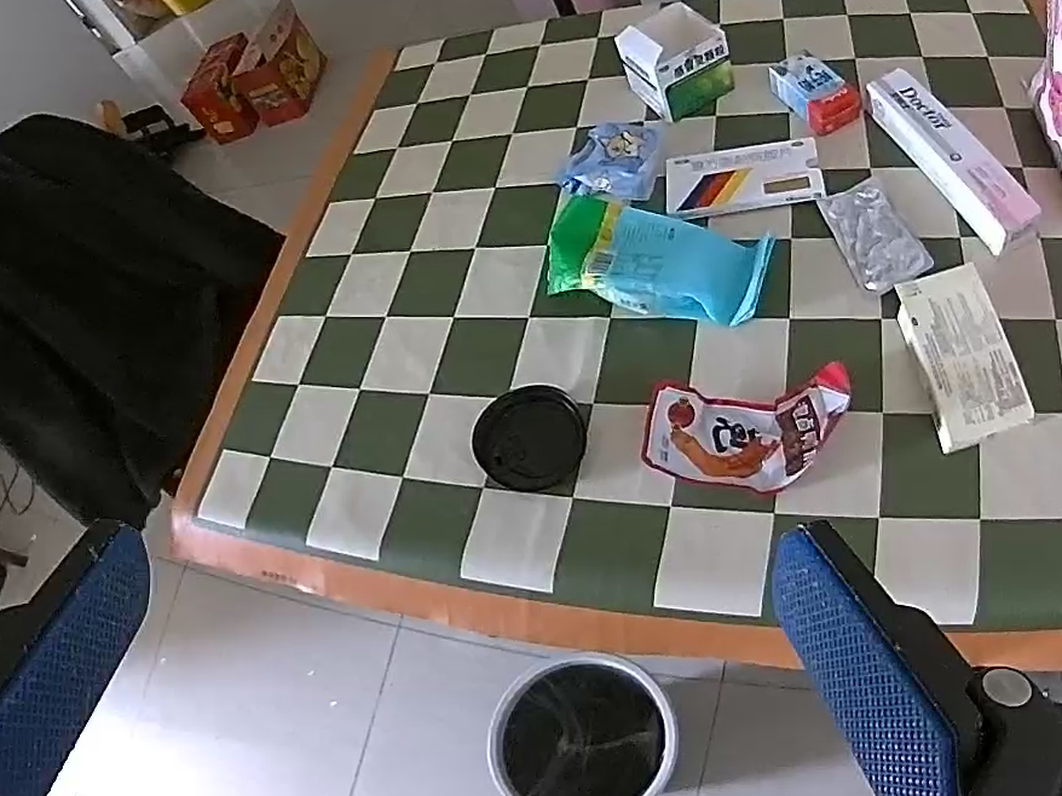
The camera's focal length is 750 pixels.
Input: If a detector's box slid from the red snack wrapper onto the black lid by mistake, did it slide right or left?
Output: left
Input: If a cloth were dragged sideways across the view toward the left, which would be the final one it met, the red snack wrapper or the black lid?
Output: the black lid
